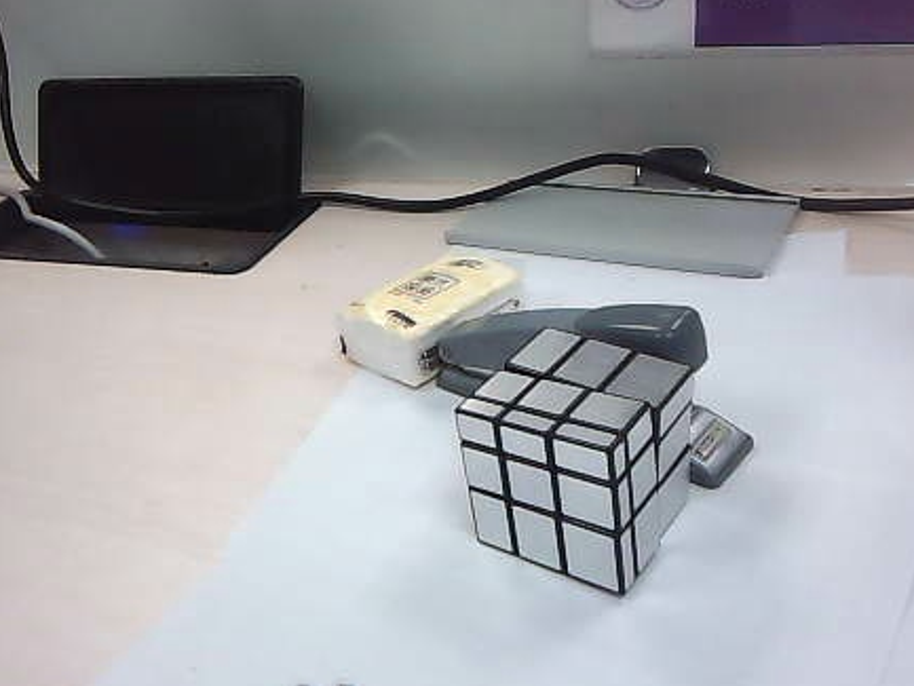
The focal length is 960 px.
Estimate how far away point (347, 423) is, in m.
0.420
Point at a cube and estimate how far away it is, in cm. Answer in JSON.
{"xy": [575, 433], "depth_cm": 29.1}
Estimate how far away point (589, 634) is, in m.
0.301
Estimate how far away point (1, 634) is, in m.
0.334
